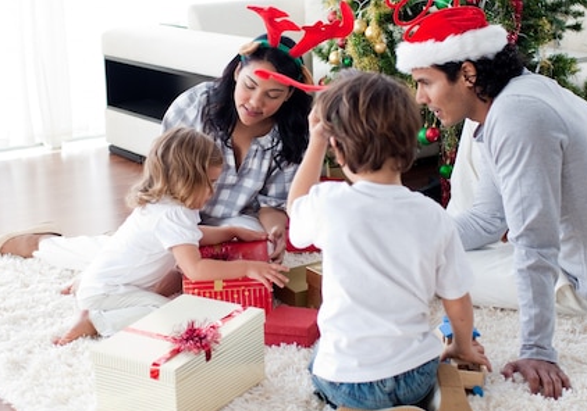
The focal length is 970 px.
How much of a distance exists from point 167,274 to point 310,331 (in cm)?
47

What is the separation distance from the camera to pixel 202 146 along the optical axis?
2456 mm

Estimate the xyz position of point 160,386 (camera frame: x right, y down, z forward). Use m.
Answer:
(-0.27, 0.37, 1.98)

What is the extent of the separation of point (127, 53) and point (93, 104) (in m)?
0.67

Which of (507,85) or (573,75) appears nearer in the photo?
(507,85)

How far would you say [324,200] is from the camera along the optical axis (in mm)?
1891

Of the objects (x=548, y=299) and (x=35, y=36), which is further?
(x=35, y=36)

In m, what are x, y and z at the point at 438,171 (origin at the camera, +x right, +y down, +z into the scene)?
(0.56, -0.13, 3.74)

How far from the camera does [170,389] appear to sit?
1.97 metres

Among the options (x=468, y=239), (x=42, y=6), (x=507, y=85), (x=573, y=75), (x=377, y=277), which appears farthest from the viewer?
(x=42, y=6)

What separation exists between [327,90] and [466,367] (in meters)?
0.73

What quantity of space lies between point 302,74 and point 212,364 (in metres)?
1.02

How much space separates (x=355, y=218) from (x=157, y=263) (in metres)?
0.84

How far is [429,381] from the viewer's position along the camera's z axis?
1972 millimetres

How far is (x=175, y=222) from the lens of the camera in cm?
244

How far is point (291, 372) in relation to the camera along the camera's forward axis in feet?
7.43

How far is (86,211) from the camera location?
3662mm

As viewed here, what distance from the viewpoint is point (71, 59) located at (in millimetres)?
4811

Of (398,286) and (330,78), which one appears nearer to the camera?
(398,286)

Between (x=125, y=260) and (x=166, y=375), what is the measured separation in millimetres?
596

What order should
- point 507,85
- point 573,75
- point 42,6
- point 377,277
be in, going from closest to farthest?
point 377,277, point 507,85, point 573,75, point 42,6

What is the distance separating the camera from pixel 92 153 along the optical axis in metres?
4.57

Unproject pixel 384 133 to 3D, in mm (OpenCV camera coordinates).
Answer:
(173, -136, 1833)
